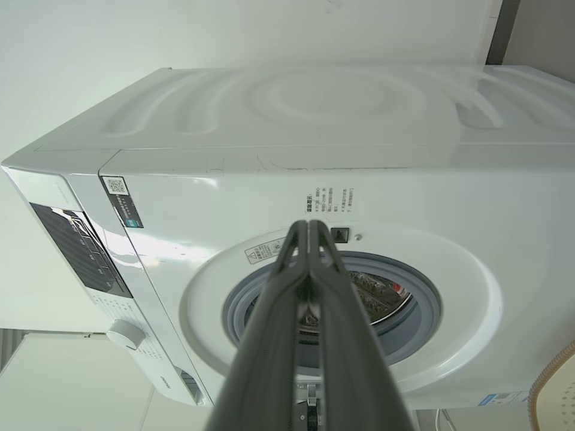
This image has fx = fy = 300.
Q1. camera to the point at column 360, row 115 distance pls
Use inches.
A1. 16.1 in

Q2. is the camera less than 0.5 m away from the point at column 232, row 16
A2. Nope

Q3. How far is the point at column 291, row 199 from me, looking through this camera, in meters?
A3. 0.304 m

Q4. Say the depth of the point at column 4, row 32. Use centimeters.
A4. 78.3 cm

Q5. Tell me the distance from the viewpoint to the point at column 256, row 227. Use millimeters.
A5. 327 mm

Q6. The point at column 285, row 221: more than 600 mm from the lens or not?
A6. Nope

